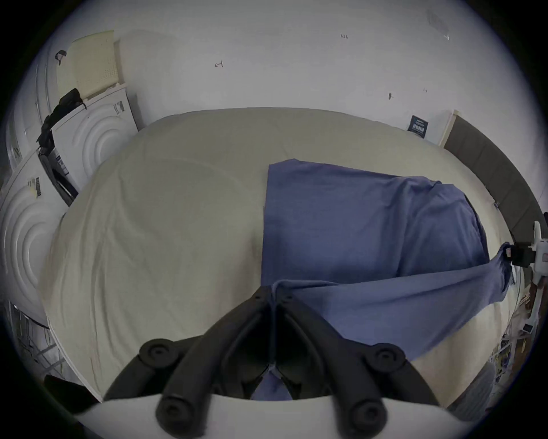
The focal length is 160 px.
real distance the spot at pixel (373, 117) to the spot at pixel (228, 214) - 102.8 cm
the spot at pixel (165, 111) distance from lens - 72.2 cm
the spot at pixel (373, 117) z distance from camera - 73.0 cm
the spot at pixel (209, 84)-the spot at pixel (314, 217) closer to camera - The spot at pixel (314, 217)
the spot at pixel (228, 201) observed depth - 24.7 cm
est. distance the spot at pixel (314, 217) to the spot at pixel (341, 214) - 4.3 cm
